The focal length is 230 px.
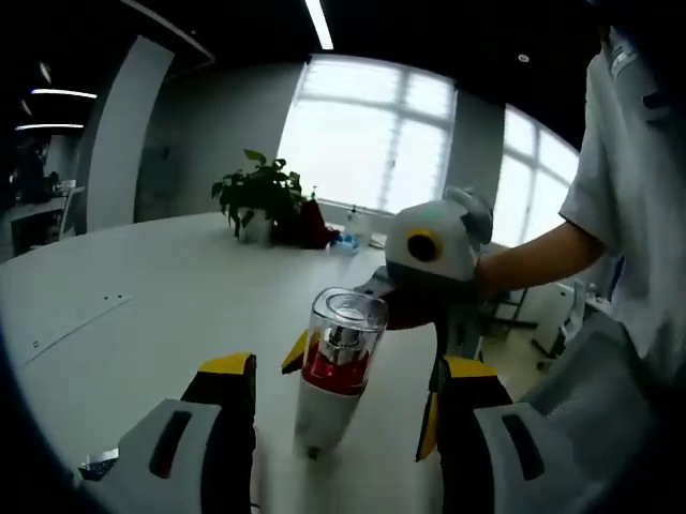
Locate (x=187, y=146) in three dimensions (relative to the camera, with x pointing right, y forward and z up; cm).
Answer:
(-208.0, 212.8, 143.2)

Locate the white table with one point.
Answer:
(139, 321)

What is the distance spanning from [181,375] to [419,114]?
2.71 meters

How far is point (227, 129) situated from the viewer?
6.882 feet

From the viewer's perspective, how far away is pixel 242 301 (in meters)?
0.39

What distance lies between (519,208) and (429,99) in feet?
5.47

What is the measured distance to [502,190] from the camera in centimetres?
210.4

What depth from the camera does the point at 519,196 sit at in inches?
82.67

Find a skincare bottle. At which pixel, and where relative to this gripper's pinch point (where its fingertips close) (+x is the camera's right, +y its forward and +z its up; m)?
(334,369), offset (-0.004, -0.019, -0.007)

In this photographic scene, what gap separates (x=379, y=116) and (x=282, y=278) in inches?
89.24

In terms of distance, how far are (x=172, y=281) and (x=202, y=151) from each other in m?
2.65

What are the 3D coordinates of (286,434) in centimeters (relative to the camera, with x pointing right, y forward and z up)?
(-6.0, 16.6, -17.4)

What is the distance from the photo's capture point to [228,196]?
764 millimetres

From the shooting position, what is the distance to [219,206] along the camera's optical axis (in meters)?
2.29

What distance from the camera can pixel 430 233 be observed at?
152 mm

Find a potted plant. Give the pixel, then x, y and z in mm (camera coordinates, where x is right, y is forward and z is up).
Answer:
(257,193), at (-321, 743, 226)

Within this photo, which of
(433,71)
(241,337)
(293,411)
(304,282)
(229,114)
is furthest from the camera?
(229,114)

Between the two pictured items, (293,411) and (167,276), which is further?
(167,276)

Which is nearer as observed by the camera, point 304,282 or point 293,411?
point 293,411

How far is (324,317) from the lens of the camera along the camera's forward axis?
103 mm
